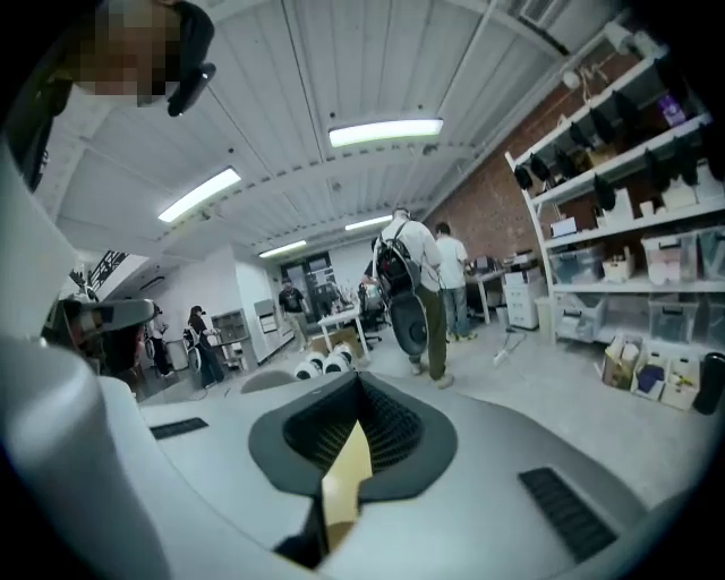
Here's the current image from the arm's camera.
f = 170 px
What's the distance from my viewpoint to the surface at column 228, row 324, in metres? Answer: That's 3.202 metres.
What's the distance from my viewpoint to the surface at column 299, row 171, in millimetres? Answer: Approximately 2109 millimetres.
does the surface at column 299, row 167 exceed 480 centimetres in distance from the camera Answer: No
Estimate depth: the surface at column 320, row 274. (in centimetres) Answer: The depth is 535.0 centimetres.
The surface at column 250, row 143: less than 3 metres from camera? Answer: Yes
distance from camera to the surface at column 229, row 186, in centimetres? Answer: It's roughly 187.4 centimetres from the lens.
